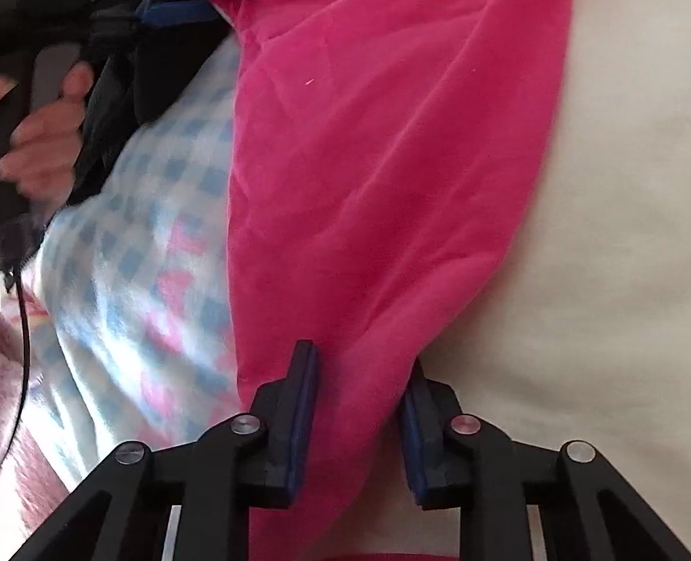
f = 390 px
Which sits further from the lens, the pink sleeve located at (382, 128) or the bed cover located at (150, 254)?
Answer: The bed cover
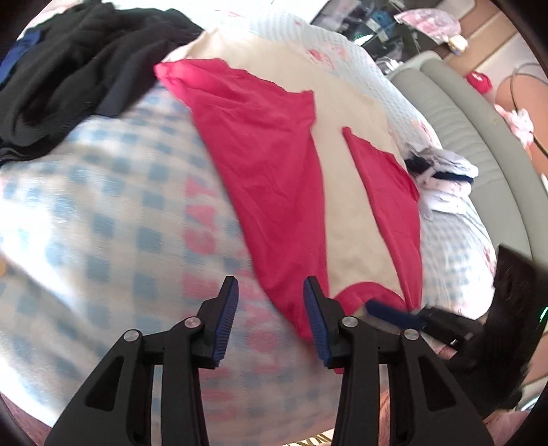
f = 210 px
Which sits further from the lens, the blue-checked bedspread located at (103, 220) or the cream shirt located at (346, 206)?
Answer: The cream shirt
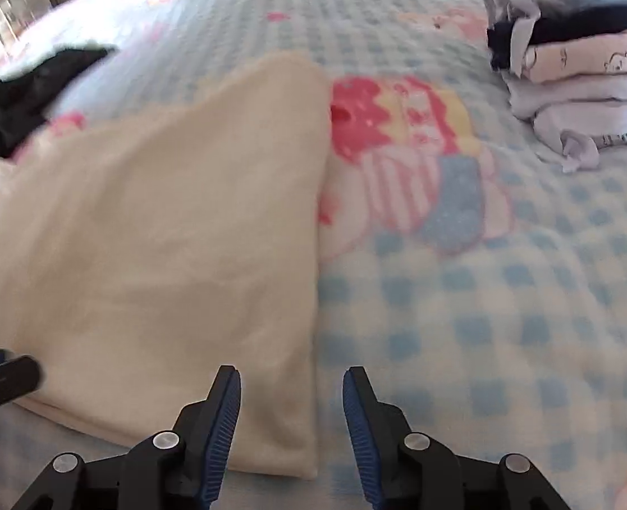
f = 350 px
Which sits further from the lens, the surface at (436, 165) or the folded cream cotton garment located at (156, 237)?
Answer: The surface at (436, 165)
